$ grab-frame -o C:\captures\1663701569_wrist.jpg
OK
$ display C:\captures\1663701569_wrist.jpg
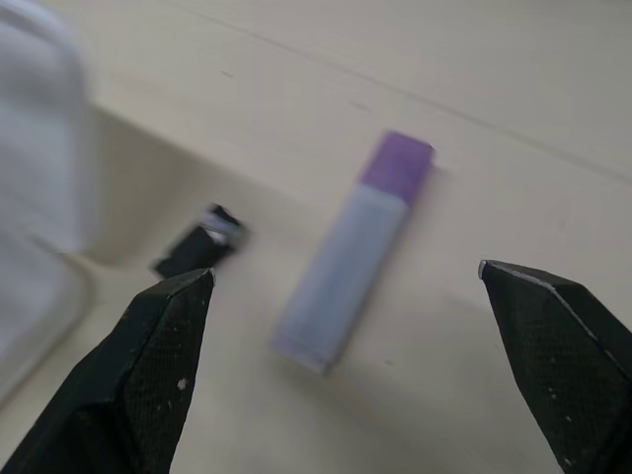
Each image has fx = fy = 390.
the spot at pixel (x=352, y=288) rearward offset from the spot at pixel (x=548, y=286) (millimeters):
79
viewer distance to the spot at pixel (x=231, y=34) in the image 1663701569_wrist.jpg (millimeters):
268
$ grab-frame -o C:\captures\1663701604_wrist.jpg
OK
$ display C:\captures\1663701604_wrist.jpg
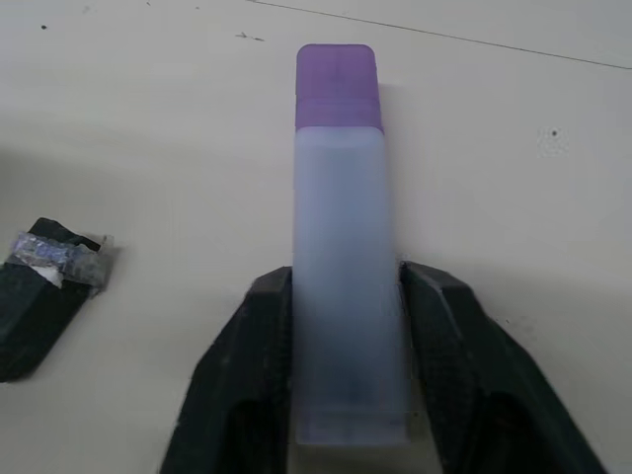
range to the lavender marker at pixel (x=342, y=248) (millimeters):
90
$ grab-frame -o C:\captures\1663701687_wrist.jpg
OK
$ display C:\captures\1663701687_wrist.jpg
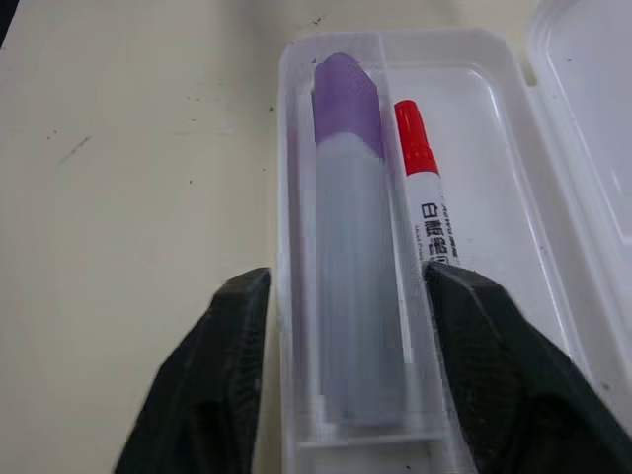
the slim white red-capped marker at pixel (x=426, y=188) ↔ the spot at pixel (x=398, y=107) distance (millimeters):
35
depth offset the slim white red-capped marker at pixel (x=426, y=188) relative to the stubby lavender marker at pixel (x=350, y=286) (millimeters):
24
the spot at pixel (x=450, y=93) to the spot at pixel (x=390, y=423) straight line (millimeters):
124
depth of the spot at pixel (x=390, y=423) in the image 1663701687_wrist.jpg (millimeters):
96
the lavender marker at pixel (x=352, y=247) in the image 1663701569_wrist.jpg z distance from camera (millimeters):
161
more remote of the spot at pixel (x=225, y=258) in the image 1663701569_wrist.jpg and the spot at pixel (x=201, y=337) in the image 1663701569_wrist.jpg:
spot at pixel (x=225, y=258) in the image 1663701569_wrist.jpg
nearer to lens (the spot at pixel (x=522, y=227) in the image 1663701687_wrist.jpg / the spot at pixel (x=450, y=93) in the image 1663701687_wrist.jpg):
spot at pixel (x=522, y=227) in the image 1663701687_wrist.jpg
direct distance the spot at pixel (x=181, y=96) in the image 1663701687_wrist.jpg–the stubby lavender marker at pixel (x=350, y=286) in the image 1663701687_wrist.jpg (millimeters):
109
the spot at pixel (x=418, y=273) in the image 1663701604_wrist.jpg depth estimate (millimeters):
84
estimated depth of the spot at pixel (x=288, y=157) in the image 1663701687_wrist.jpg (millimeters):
141
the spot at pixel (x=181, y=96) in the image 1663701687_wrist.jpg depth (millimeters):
158
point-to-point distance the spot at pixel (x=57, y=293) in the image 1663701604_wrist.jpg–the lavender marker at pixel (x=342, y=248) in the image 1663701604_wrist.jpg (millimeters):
75
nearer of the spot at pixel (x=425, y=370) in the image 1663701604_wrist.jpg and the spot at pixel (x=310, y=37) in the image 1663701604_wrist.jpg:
spot at pixel (x=425, y=370) in the image 1663701604_wrist.jpg
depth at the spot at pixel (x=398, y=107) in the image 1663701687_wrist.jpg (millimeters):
141
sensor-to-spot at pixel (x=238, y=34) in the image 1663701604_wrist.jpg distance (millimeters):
163
